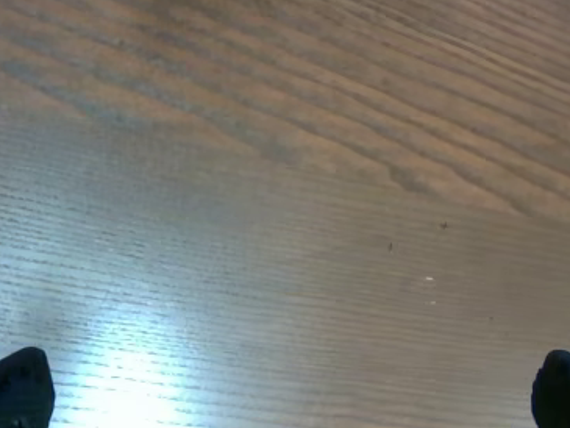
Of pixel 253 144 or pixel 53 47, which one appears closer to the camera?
pixel 53 47

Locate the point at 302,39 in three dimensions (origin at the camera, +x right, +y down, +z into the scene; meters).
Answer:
(0.009, -0.093, 0.268)

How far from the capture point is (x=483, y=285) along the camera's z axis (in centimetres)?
34.1

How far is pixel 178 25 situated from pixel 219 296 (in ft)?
0.48

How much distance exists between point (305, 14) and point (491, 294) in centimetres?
22.1

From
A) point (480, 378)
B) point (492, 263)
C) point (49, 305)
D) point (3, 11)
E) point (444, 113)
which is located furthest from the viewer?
point (480, 378)

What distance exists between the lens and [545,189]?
0.34m

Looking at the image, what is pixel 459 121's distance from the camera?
1.001 feet

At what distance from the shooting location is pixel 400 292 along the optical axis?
0.33 meters

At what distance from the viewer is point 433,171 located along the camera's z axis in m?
0.31

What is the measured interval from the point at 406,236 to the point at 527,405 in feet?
0.59

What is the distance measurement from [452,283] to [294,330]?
10.9cm

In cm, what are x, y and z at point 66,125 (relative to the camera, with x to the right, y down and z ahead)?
(-10.8, -4.4, 24.9)

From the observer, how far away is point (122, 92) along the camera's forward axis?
0.25 meters

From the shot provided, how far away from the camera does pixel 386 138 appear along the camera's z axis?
0.968 feet

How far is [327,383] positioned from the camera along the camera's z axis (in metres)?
0.33

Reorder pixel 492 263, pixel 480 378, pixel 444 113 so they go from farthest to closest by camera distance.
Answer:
pixel 480 378
pixel 492 263
pixel 444 113

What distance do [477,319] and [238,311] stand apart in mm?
166

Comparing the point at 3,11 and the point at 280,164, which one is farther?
the point at 280,164

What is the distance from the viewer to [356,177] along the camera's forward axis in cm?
29.6

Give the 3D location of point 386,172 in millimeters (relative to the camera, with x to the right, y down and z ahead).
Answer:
(61, -25, 301)

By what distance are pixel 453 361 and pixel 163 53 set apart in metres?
0.27

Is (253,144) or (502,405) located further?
(502,405)
